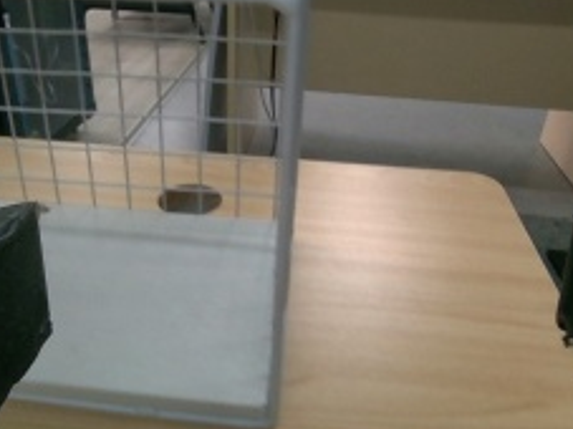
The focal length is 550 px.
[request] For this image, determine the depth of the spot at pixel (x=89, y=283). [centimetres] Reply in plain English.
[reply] It's about 32.5 cm away.
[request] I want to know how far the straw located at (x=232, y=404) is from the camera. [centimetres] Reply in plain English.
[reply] No straw in view, so I can't say.
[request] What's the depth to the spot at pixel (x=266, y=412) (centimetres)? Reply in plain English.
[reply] Roughly 25.7 cm.
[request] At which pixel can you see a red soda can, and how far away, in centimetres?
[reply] I'd need a view that shows the red soda can, and this one doesn't.
